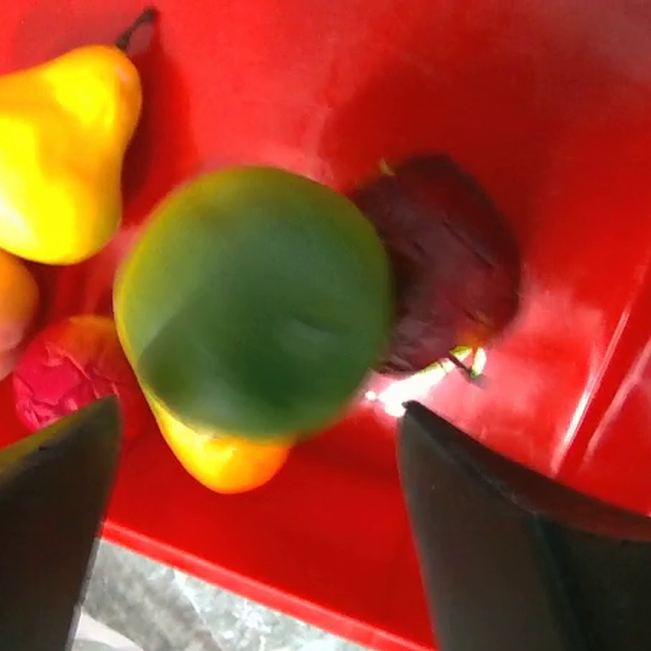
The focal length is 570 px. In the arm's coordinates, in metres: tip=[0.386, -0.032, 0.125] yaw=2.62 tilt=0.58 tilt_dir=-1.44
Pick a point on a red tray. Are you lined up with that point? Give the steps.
Red tray: at (579, 108)
Going straight down, the gripper lands at: (254, 413)
Error right in the picture: about 0.071 m
Error up in the picture: about 0.072 m
Picture right, in the arm's axes = (cos(yaw), sin(yaw)) = (cos(2.62), sin(2.62)) = (-0.867, 0.498)
Picture up, in the arm's axes = (-sin(yaw), cos(yaw)) = (-0.498, -0.867)
Move = error right * picture right + error up * picture up = 0.071 * (-0.867, 0.498) + 0.072 * (-0.498, -0.867) = (-0.097, -0.027) m
Goal = tip + move = (0.386, -0.032) + (-0.097, -0.027) = (0.289, -0.059) m
Length of the move = sqrt((-0.097)^2 + (-0.027)^2) = 0.101 m
Lined up (within 0.02 m)? 0.101 >= 0.02, so no
